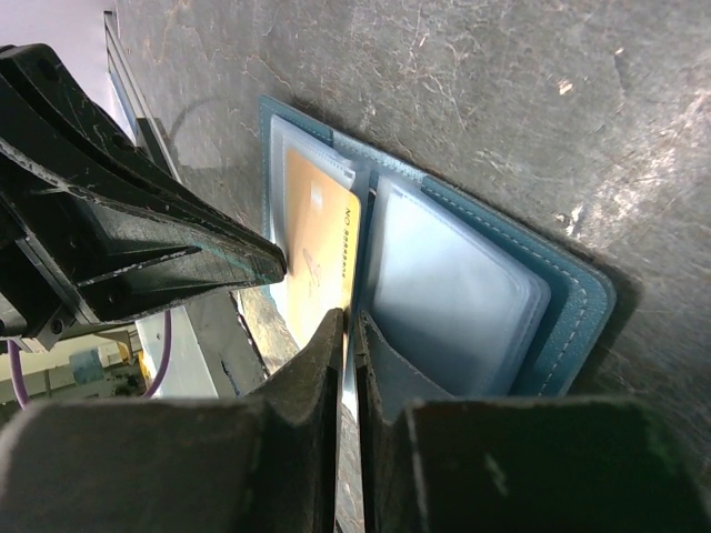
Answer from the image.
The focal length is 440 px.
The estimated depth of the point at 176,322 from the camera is 47 cm.
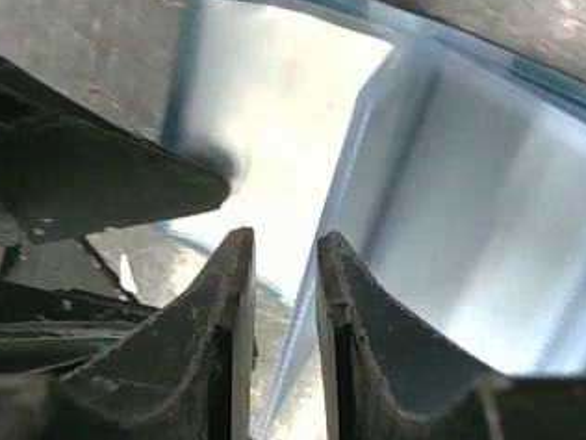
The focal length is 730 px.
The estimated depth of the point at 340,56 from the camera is 20 cm.
